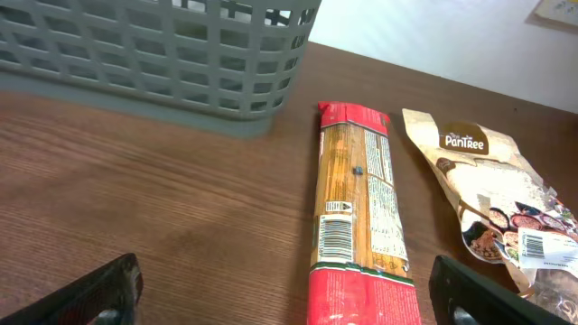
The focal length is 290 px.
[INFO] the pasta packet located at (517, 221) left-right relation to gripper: right
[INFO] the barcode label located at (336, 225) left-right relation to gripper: right
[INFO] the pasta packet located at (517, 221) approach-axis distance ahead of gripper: 15.6 centimetres
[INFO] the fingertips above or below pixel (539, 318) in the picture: above
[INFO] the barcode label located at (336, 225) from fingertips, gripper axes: right: 4.0 centimetres / down: 7.6 centimetres / forward: 12.5 centimetres
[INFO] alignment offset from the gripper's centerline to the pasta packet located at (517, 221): right: 21.7 centimetres / down: 9.4 centimetres
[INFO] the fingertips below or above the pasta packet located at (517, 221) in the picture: below
